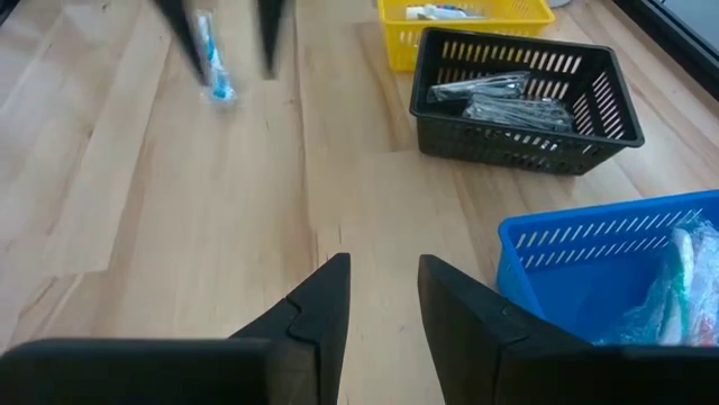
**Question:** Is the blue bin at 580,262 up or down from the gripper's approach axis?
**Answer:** down

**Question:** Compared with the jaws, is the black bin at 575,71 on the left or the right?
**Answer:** right

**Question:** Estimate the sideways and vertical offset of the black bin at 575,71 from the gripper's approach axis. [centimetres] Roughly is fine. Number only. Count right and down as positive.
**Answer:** 18, -5

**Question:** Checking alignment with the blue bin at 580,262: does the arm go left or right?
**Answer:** right

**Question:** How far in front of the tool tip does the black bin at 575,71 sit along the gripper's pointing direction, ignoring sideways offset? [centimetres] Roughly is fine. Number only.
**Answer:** 23

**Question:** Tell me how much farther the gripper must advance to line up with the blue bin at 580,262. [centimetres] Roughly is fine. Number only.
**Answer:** 11

